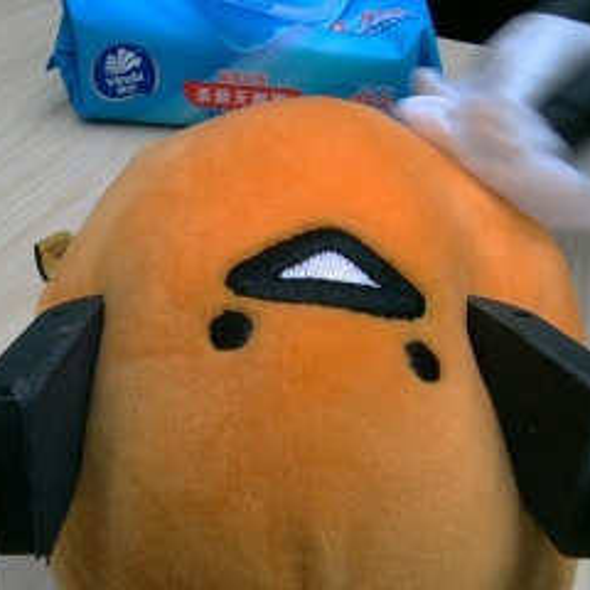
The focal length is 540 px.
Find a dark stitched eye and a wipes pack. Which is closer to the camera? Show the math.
Dark stitched eye: pixel (232, 325), depth: about 7.9 cm
Wipes pack: pixel (170, 62), depth: about 27.0 cm
Depths: 7.9 < 27.0
Answer: dark stitched eye
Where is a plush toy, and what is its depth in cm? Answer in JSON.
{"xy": [288, 244], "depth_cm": 8.5}
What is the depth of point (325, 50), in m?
0.263
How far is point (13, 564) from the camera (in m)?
0.132
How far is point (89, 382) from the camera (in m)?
0.082
